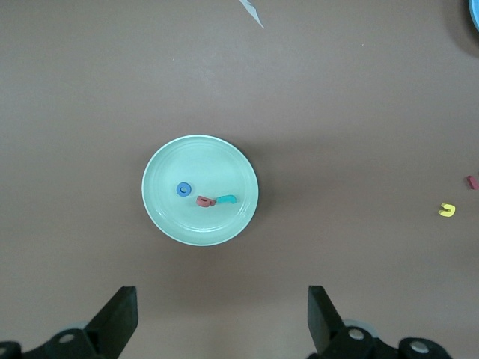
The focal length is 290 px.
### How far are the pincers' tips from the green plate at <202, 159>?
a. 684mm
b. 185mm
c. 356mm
c.

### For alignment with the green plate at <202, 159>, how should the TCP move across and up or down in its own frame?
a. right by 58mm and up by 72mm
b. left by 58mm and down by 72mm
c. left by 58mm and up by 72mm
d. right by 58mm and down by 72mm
c.

